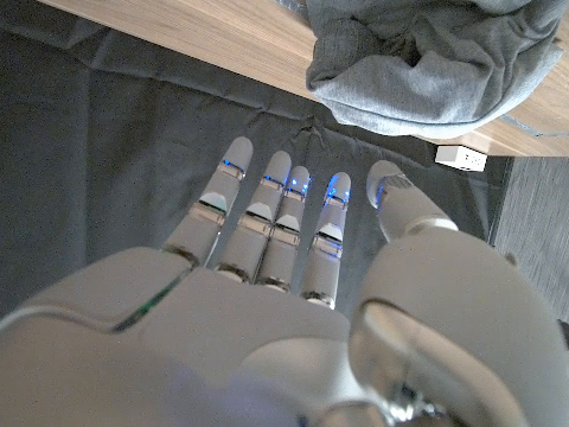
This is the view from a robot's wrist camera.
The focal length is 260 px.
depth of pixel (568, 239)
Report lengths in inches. 53.1
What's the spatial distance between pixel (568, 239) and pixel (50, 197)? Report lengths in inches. 83.5
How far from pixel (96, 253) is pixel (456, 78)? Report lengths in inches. 21.8
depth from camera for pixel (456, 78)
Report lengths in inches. 7.6
